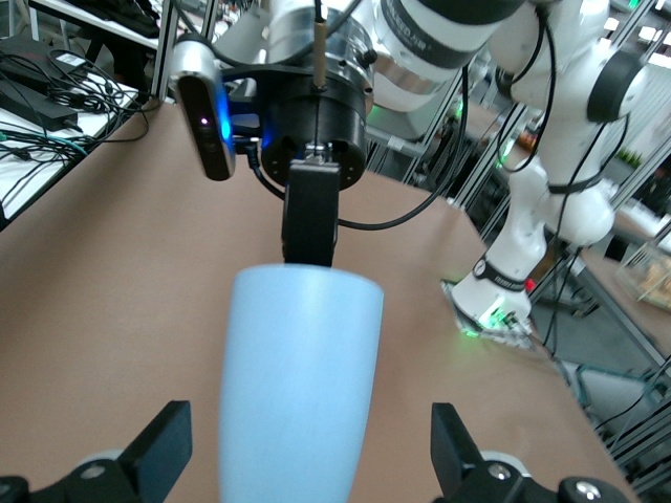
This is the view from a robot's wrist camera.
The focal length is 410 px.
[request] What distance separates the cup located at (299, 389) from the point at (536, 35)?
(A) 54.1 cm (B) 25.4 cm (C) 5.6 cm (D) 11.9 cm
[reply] (A) 54.1 cm
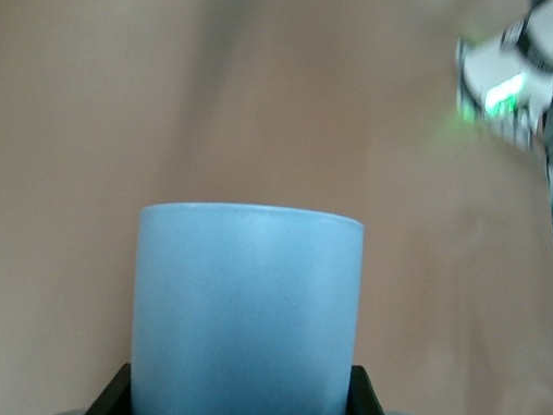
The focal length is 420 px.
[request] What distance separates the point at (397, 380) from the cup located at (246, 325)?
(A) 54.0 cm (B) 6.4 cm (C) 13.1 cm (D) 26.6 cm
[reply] (A) 54.0 cm
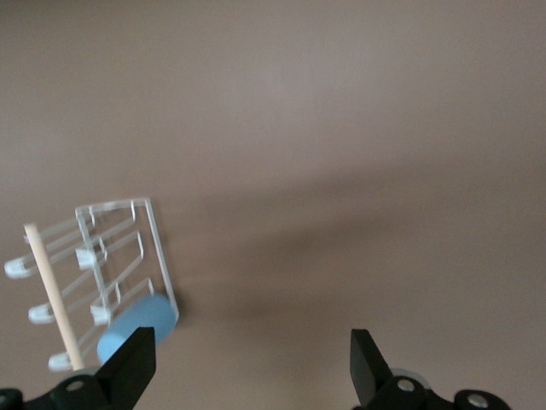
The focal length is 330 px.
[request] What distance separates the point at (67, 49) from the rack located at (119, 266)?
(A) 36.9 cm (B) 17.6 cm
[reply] (A) 36.9 cm
